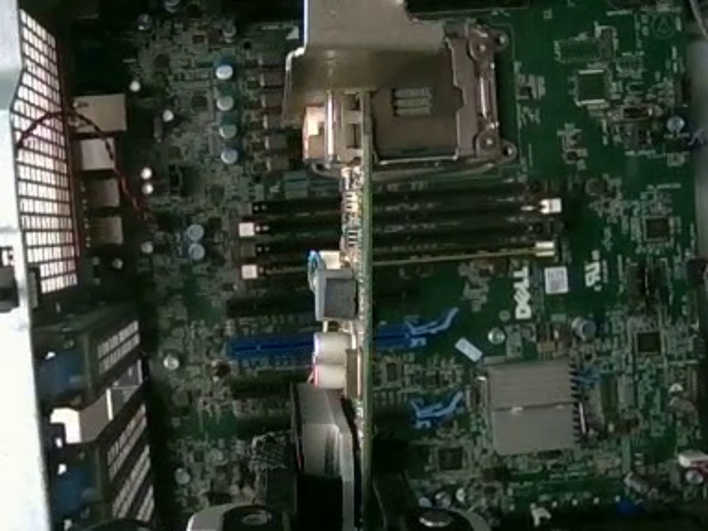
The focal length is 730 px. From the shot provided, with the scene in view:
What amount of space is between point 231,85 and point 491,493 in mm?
245

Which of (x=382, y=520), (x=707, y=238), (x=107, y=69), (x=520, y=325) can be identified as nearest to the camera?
(x=382, y=520)

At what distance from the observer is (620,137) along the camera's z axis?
379 mm

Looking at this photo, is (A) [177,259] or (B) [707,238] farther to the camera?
(B) [707,238]

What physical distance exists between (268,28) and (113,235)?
127 mm

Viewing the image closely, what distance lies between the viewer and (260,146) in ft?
1.174

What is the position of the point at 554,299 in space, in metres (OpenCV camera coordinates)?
(0.101, 0.017, 0.379)

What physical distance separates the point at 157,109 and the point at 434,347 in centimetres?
18.3

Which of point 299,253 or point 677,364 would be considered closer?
point 299,253

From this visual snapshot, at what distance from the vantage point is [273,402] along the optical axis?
36.7cm

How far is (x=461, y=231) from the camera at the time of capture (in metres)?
0.369

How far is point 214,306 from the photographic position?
14.23 inches

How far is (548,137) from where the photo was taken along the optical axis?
1.230 ft

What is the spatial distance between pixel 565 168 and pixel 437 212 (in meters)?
0.069

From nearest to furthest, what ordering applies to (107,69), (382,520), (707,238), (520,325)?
(382,520), (107,69), (520,325), (707,238)

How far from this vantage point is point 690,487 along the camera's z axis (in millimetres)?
393

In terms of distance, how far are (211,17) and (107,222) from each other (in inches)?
4.46

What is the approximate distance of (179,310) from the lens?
36.0cm

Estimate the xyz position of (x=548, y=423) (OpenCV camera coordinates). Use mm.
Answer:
(97, 80, 377)

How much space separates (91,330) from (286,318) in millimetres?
121

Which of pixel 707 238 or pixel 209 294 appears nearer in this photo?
pixel 209 294

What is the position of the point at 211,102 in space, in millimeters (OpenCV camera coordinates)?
(-71, -81, 355)

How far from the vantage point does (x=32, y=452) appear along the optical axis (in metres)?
0.209
